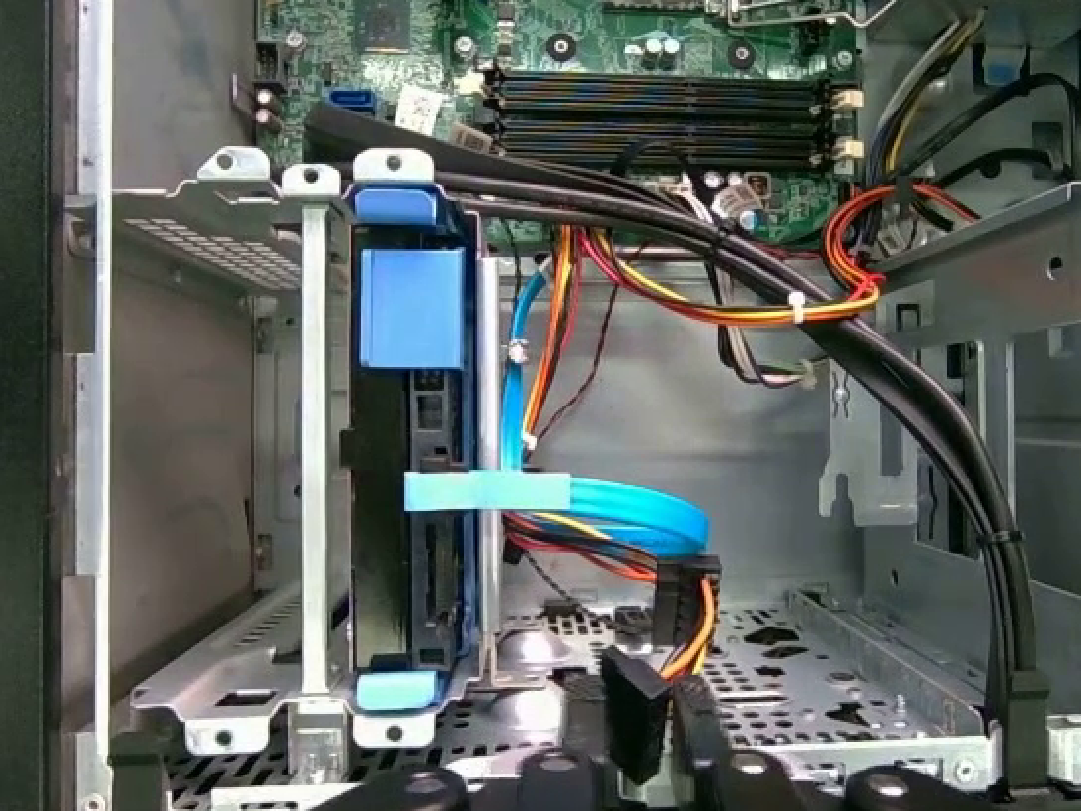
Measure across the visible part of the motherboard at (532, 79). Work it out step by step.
Actual size ≈ 24.2 cm
Edges: (257, 79), (859, 79)
Apparent size = 859 - 257 = 602 px
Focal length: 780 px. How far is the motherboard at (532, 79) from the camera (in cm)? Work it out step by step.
Distance from the camera = focal length × actual size / apparent size = 780 × 24.2 / 602 = 31.4 cm
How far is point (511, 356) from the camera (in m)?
0.250
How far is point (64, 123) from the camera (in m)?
0.153
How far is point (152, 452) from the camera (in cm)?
22.5
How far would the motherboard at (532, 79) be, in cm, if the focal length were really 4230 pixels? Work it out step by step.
Distance from the camera = focal length × actual size / apparent size = 4230 × 24.2 / 602 = 170.0 cm
